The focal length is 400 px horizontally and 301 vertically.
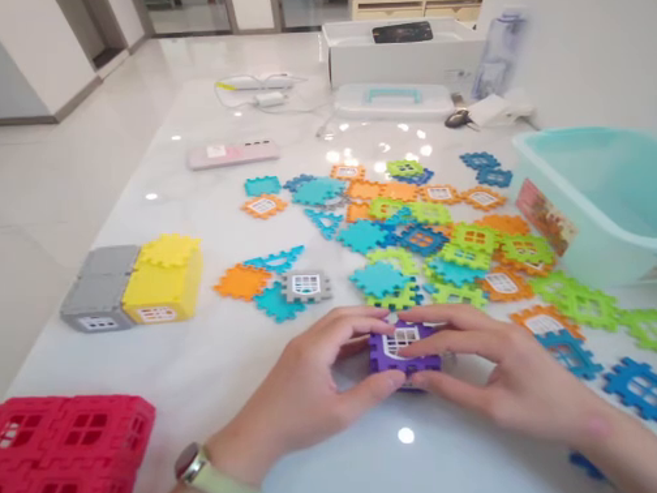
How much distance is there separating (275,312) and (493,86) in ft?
2.28

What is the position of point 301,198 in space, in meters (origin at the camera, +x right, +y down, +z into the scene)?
(-0.039, -0.091, 0.569)

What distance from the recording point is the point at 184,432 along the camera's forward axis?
371 millimetres

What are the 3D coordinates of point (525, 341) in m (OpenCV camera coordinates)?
(0.136, 0.083, 0.299)

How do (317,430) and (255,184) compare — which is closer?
(317,430)

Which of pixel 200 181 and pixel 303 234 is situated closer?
pixel 303 234

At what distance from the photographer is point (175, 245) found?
0.44 m

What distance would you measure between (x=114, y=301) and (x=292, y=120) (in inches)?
21.26

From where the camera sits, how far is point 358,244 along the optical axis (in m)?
0.50

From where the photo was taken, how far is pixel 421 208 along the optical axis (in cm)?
53.9

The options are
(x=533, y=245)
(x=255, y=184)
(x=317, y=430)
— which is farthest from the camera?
(x=255, y=184)

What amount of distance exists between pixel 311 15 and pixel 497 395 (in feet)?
22.07

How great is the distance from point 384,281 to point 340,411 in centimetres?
17.6

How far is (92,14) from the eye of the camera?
8.793ft

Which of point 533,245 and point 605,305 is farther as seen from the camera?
point 533,245

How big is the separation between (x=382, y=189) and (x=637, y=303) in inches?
13.15

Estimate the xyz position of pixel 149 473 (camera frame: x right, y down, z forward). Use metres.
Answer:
(-0.133, 0.217, 0.348)

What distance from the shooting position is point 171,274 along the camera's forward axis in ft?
1.37

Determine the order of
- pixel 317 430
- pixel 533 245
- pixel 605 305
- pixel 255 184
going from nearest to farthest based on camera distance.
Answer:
1. pixel 317 430
2. pixel 605 305
3. pixel 533 245
4. pixel 255 184

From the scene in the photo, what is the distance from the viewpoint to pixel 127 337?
0.43m

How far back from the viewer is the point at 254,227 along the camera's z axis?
532 mm

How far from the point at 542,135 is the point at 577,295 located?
0.26m

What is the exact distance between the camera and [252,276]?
47.5 centimetres
